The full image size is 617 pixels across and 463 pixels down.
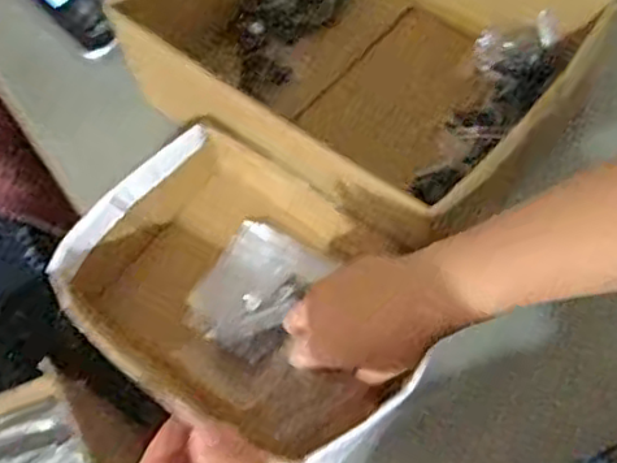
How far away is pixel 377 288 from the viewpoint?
19.61 inches

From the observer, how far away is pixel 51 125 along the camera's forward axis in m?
0.760

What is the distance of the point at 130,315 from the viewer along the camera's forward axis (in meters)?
0.643

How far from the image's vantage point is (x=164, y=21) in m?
0.706

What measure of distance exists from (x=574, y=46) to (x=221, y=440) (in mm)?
440

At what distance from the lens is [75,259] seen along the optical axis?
0.600 m

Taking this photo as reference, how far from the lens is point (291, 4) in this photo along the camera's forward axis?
73.9cm

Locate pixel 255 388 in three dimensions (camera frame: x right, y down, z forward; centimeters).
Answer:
(-3.7, 11.1, 58.5)

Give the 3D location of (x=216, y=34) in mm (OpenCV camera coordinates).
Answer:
(-83, -180, 727)

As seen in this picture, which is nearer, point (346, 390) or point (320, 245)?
point (346, 390)

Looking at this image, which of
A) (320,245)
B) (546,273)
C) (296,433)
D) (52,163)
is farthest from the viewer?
(52,163)

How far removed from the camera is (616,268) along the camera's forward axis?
1.463 ft

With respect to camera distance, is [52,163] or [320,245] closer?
[320,245]

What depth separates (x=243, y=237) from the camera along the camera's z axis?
64.5cm

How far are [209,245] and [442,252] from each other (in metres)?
0.244

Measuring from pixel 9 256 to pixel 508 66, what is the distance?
1.837 feet

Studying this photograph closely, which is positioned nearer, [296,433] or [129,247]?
[296,433]

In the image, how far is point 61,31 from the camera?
0.784 meters

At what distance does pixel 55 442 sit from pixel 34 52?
35.9cm

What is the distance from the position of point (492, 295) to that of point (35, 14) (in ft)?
1.791

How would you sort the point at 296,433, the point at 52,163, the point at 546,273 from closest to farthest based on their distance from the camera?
the point at 546,273
the point at 296,433
the point at 52,163

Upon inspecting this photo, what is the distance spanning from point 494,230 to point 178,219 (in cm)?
29.1

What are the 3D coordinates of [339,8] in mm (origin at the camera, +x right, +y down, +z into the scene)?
(30, -213, 749)
